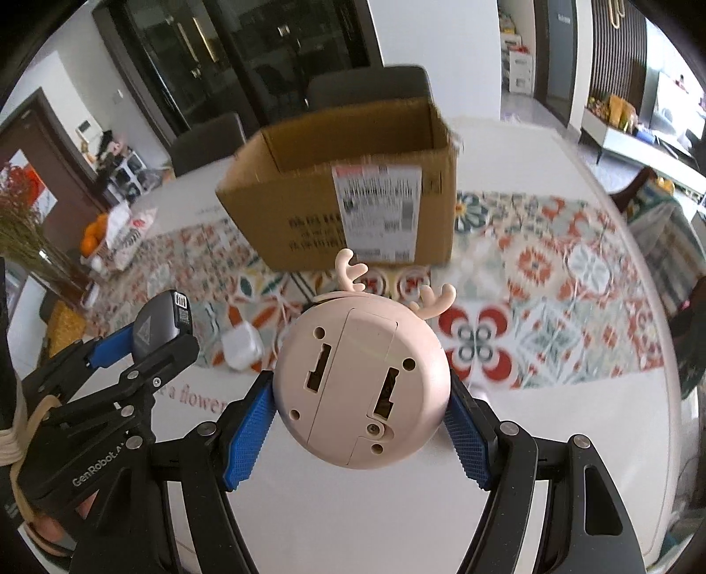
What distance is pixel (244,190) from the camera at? 226 mm, roughly.
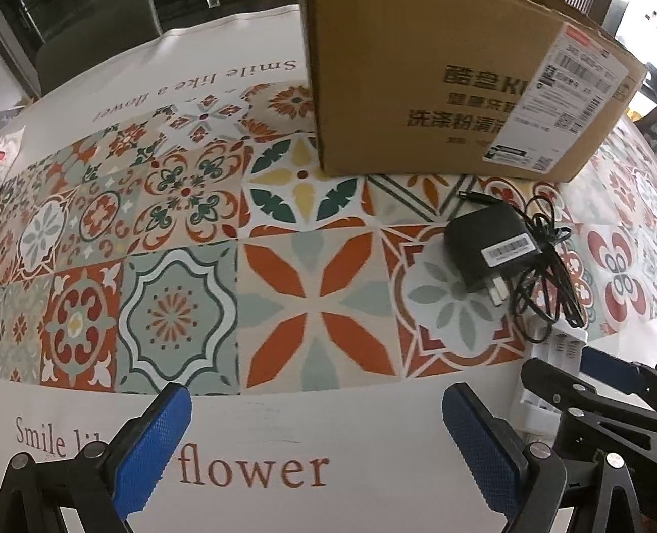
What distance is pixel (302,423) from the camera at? 154 mm, roughly.
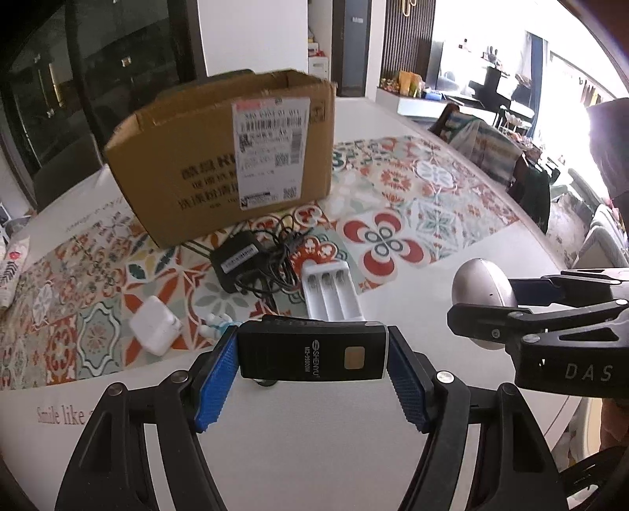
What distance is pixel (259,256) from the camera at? 219 mm, roughly.
